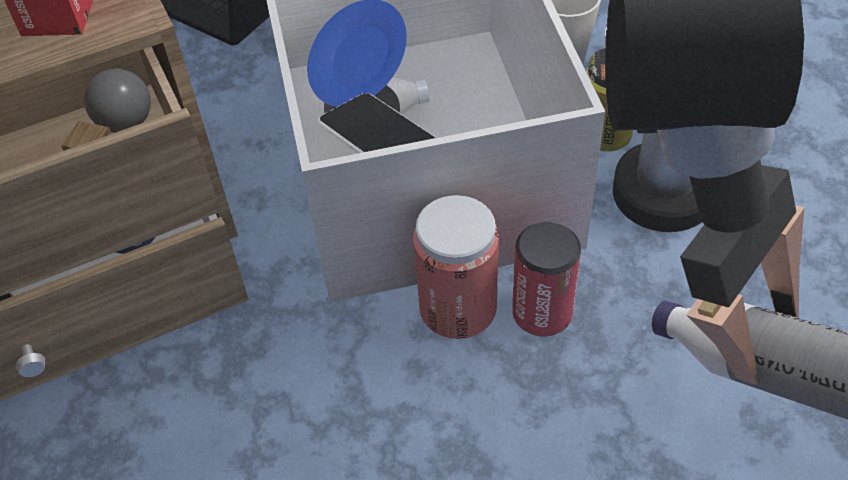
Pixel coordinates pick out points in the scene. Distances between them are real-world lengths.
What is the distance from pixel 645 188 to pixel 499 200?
207mm

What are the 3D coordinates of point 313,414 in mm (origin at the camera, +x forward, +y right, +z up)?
(1035, -114, -180)

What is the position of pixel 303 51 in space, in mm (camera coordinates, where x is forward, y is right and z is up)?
(1339, -161, 252)

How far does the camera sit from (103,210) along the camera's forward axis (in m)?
0.92

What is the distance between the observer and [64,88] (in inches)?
41.74

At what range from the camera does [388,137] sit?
112.0 centimetres

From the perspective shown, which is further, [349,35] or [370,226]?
[349,35]

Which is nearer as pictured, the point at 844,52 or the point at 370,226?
the point at 370,226

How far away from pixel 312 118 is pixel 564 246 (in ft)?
1.45

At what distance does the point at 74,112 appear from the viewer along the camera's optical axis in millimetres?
1085

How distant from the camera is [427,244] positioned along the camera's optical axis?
97.6cm

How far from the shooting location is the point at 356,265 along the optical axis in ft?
3.54

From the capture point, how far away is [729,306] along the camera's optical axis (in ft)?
2.23

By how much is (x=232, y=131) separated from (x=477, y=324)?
44.5 cm

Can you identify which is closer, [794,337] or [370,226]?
[794,337]

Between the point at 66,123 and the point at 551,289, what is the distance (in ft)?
1.79

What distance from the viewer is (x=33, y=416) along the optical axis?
3.438 feet
